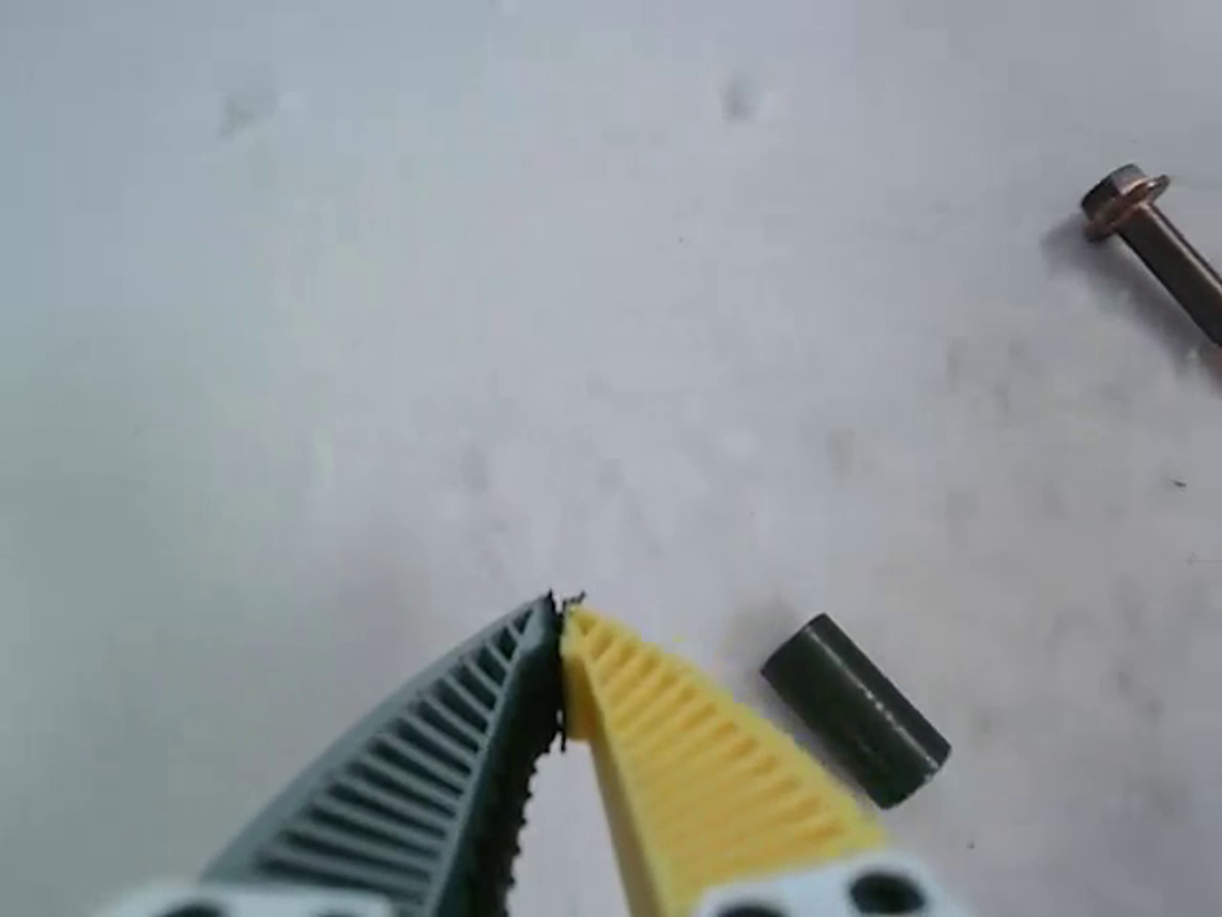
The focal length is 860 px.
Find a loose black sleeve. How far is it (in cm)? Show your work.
Pixel: (858, 709)
Edge pixels: (823, 742), (890, 680)
Span in pixels = √((890 − 823)² + (742 − 680)²) = 91 px
True span ≈ 1.7 cm
Depth = focal length × true span ÷ span in pixels = 860 × 1.7 ÷ 91 = 16.1 cm
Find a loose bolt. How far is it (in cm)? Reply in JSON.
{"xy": [1156, 234], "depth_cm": 20.2}
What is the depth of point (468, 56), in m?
0.248
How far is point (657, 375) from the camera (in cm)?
20.4
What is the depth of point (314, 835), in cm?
8.1
